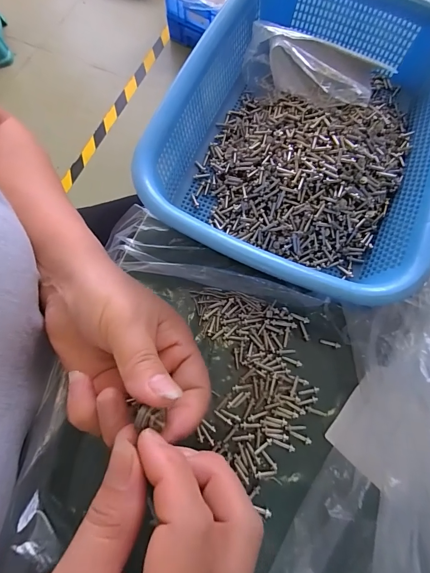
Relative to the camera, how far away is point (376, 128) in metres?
0.273

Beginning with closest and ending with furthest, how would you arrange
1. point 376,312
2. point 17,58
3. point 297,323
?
1. point 376,312
2. point 297,323
3. point 17,58

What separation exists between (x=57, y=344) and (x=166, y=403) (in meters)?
0.095

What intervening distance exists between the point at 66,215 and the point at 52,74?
4.663 feet

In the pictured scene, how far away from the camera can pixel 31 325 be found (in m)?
0.228

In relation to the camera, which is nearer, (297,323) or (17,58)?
(297,323)

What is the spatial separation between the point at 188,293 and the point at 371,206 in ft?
0.537

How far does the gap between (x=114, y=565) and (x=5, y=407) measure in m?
0.103

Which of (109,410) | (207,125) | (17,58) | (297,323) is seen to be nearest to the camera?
(109,410)

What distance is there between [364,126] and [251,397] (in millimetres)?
235

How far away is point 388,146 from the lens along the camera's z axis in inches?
11.06

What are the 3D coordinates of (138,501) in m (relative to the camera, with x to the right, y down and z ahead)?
(-0.033, 0.091, 0.164)

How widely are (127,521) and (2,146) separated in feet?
0.979

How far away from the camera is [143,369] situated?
0.191 m

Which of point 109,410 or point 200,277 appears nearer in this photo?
point 109,410

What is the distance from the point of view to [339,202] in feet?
0.844

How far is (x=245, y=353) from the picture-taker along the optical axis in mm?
261

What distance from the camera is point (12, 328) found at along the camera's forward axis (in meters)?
0.211

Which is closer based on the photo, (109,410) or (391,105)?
(109,410)

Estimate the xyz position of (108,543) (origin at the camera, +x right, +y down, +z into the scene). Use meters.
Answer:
(-0.043, 0.103, 0.158)

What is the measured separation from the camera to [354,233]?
268mm

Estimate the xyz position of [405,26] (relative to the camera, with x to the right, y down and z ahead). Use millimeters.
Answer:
(176, -241, 278)

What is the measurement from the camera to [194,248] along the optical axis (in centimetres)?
27.6
